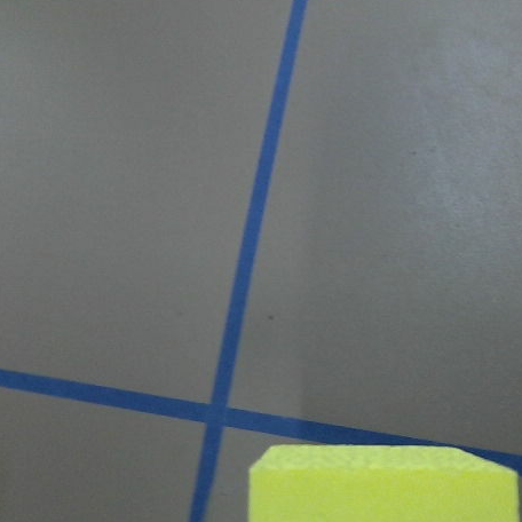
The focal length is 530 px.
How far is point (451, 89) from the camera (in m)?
0.33
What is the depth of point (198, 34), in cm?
36.6
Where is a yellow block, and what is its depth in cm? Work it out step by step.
Position in the image: (311, 492)
Edges: (250, 493), (517, 493)
Span in the image = 517 - 250 = 267 px
True span ≈ 6.0 cm
Depth = focal length * true span / span in the image = 530 * 6.0 / 267 = 11.9 cm
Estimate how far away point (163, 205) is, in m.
0.33
